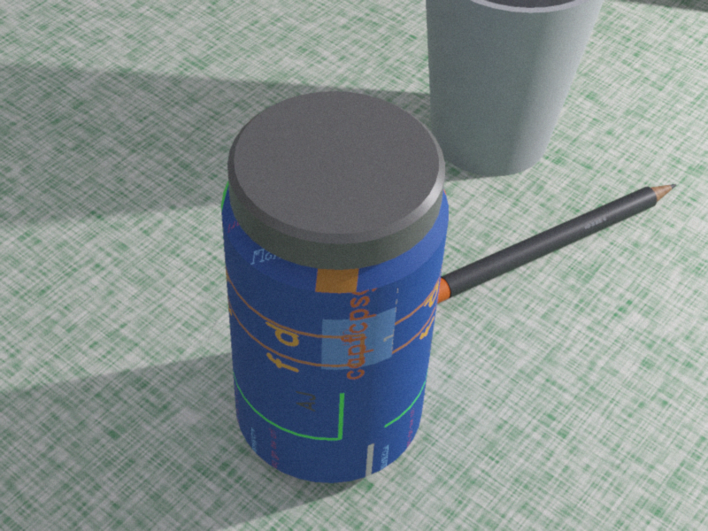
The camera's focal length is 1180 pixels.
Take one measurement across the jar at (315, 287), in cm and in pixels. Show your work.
Real span ≈ 6.7 cm
Opposite edges: (227, 287), (439, 287)
Span in pixels = 439 - 227 = 212 px
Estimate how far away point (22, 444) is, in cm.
43.1
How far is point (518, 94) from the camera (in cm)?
48.8
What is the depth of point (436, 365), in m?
0.461
